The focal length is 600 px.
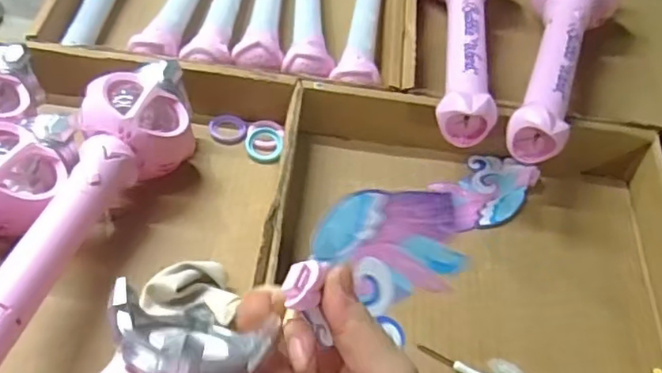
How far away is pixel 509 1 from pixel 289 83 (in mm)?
366

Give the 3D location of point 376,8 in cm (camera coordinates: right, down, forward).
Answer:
(4.7, -20.2, 73.4)

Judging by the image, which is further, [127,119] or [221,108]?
[221,108]

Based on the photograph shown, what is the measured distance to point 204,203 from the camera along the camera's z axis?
1.821ft

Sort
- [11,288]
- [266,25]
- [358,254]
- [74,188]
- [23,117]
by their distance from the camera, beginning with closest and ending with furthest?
[358,254] → [11,288] → [74,188] → [23,117] → [266,25]

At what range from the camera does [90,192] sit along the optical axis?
1.487 feet

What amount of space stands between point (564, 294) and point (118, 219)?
0.395 meters

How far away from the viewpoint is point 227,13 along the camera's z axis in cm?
69.4

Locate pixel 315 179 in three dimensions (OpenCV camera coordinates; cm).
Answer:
(-1.7, -0.6, 59.7)

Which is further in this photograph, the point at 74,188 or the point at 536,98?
the point at 536,98

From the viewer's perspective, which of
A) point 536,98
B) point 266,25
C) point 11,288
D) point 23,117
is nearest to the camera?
point 11,288

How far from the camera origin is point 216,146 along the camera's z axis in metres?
0.597

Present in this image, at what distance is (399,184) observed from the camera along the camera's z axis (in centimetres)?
60.9

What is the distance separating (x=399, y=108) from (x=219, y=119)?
0.180 m

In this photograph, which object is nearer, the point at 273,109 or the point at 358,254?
the point at 358,254

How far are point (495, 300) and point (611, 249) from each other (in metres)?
0.124

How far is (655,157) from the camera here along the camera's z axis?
600mm

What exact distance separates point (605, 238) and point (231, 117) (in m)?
0.373

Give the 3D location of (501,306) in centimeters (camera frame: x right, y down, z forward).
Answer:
(14.2, 10.3, 52.5)

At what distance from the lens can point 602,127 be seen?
61.7cm

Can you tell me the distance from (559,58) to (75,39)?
1.613 ft

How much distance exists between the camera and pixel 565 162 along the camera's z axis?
0.627 m

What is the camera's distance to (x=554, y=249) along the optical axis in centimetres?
56.9
